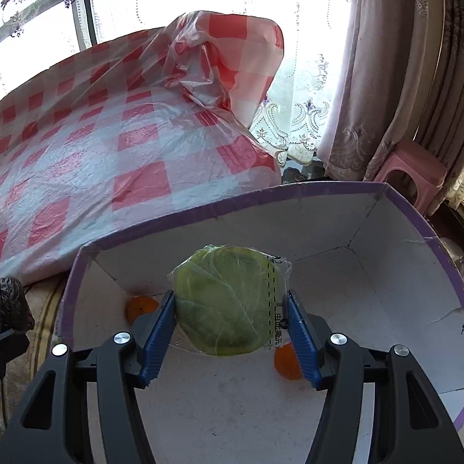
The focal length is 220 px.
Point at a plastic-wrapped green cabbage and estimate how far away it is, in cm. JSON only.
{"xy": [228, 298], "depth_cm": 11.0}
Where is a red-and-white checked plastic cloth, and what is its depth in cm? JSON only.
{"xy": [134, 129], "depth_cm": 26.6}
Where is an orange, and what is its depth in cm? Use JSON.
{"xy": [142, 304], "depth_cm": 20.4}
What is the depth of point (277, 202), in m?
0.184
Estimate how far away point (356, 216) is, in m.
0.219
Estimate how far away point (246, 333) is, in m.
0.105
